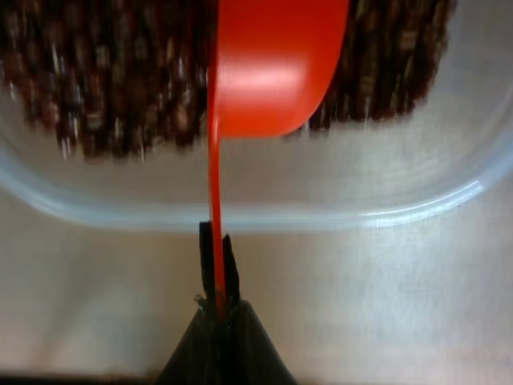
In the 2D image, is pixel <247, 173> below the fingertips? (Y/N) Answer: N
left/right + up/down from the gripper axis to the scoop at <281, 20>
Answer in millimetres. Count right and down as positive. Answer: (+11, -71)
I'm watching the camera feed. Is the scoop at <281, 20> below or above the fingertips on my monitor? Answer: above
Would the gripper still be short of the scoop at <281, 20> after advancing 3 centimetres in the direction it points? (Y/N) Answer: N
